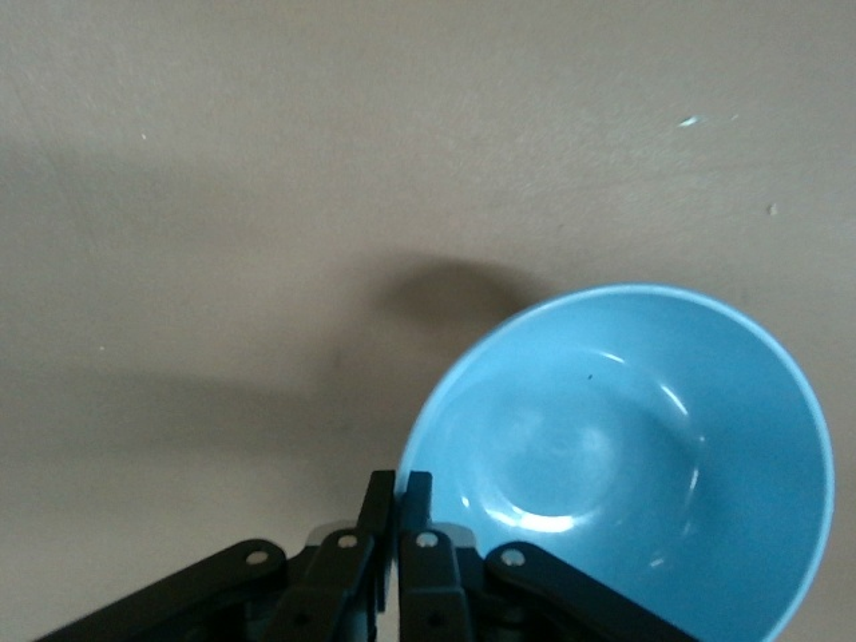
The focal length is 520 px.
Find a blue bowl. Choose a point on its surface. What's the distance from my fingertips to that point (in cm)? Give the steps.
Where the fingertips would meet: pixel (399, 522), depth ≈ 16.4 cm
Blue bowl: pixel (631, 431), depth ≈ 18.9 cm
Ahead = object depth − fingertip depth = 18.9 − 16.4 = 2.5 cm
Right of the fingertips ≈ 8.3 cm
Down from the fingertips ≈ -2.4 cm
Distance = √(ahead² + right² + down²) = √(2.5² + 8.3² + (-2.4)²) = 9.0 cm
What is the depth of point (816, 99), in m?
0.212
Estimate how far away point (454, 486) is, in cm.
18.8
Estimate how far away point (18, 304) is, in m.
0.183
